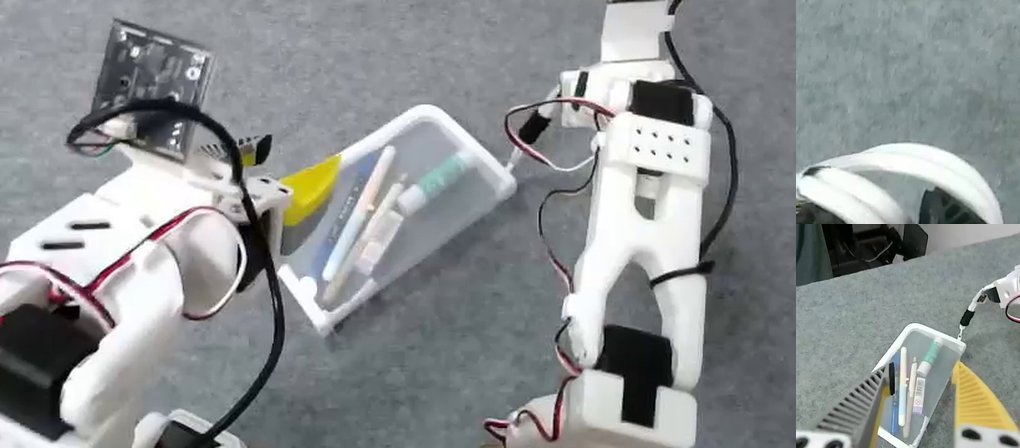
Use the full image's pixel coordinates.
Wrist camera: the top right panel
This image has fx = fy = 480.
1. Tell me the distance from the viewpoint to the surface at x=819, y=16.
25.4 centimeters
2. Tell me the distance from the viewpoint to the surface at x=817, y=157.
23.5 centimeters
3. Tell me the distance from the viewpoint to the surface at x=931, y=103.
25.1 centimeters
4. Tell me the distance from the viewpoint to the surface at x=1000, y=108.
25.6 centimeters
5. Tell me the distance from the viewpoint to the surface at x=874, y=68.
25.1 centimeters
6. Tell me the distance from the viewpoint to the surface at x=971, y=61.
26.1 centimeters
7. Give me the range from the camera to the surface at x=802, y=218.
11.4 centimeters
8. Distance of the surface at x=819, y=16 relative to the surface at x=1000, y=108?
10.6 centimeters
